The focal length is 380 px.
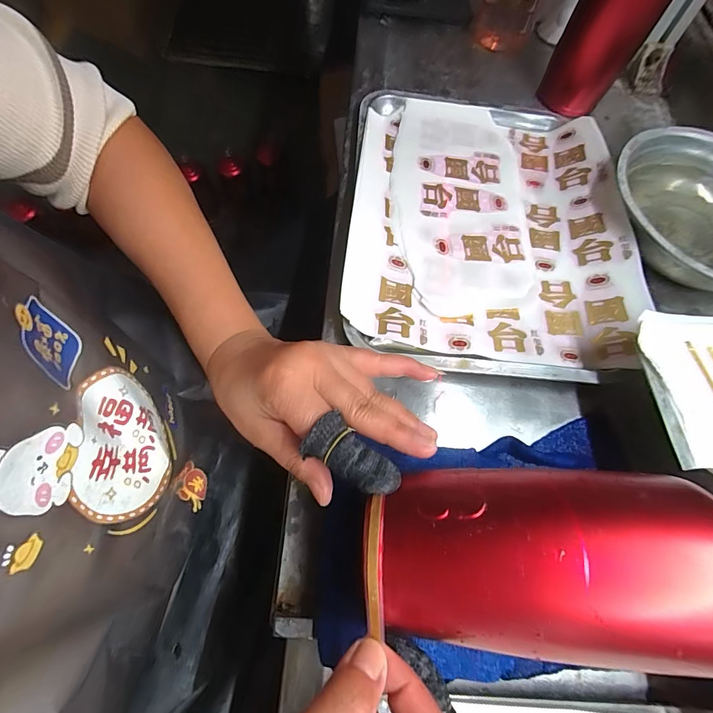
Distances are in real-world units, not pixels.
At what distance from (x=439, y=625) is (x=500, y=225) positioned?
0.351 m

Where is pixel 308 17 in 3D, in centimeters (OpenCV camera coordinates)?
(-22.6, -161.1, 182.0)

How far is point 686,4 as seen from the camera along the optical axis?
1.546 ft

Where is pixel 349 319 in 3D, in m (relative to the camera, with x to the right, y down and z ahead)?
(-0.006, -0.030, 0.306)

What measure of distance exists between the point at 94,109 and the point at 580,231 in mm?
429

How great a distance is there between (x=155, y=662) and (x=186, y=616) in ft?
0.093

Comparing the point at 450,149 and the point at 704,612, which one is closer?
the point at 704,612

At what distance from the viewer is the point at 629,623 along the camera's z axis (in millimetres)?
162

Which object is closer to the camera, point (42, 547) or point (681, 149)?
point (42, 547)

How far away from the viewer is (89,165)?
27.4cm

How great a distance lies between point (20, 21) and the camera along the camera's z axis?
23.4 cm

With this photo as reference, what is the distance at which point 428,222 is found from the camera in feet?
1.253

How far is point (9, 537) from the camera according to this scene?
0.158m

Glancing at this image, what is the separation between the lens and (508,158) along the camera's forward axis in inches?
17.13

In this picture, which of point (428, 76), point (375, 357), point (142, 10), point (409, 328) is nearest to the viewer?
point (375, 357)

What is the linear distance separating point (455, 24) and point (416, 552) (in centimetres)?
69.3

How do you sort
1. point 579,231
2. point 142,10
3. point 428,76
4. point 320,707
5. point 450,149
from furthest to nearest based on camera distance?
point 142,10 → point 428,76 → point 450,149 → point 579,231 → point 320,707

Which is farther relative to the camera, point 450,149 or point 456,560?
point 450,149

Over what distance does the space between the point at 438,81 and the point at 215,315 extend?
46.1 cm

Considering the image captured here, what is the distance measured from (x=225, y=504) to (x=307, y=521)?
81mm

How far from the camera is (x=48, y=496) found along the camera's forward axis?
17.6 centimetres

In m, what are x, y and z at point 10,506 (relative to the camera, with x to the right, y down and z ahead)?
(-0.144, 0.063, 0.160)

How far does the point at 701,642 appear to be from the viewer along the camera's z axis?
15.5 centimetres
